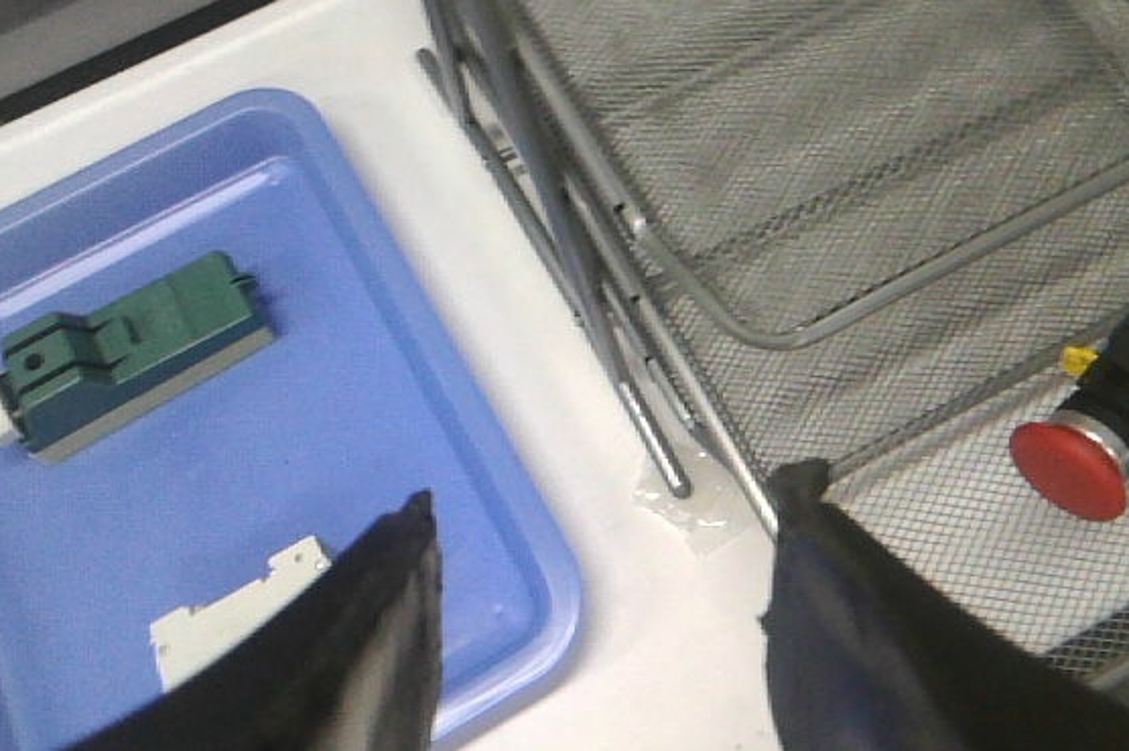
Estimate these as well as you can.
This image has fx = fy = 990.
The segment joining the green block at (84,374) and the blue tray at (360,411) has a length of 0.116 metres.
The width across the green block works out to 0.051 metres.
The blue tray appears at a camera distance of 0.461 metres.
